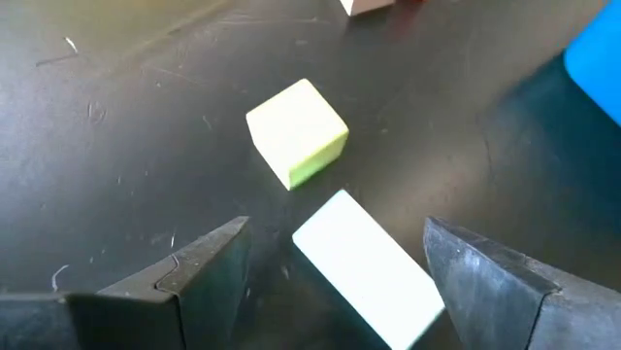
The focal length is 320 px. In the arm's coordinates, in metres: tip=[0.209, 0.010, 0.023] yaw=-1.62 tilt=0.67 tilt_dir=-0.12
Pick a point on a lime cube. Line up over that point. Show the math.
Lime cube: at (297, 131)
Where the gripper would land: (335, 239)
Error right in the picture ≈ -0.016 m
Error up in the picture ≈ 0.038 m
Picture right, in the arm's axes = (cos(yaw), sin(yaw)) = (cos(-1.62), sin(-1.62)) = (-0.049, -0.999)
Picture up, in the arm's axes = (-sin(yaw), cos(yaw)) = (0.999, -0.049)
Move = error right × picture right + error up × picture up = -0.016 × (-0.049, -0.999) + 0.038 × (0.999, -0.049) = (0.039, 0.014) m
Target = tip + move = (0.209, 0.010) + (0.039, 0.014) = (0.248, 0.024) m
Length of the move = √(0.039² + 0.014²) = 0.041 m
Lined up before the move (within 0.02 m)? 0.041 ≥ 0.02, so no
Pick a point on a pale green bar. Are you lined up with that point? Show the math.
Pale green bar: at (367, 267)
Where the gripper would land: (335, 239)
Error right in the picture ≈ 0.013 m
Error up in the picture ≈ -0.010 m
Picture right, in the arm's axes = (cos(yaw), sin(yaw)) = (cos(-1.62), sin(-1.62)) = (-0.049, -0.999)
Picture up, in the arm's axes = (-sin(yaw), cos(yaw)) = (0.999, -0.049)
Move = error right × picture right + error up × picture up = 0.013 × (-0.049, -0.999) + (-0.010) × (0.999, -0.049) = (-0.011, -0.012) m
Target = tip + move = (0.209, 0.010) + (-0.011, -0.012) = (0.198, -0.002) m
Length of the move = √((-0.011)² + (-0.012)²) = 0.016 m
Lined up (within 0.02 m)? 0.016 < 0.02, so yes
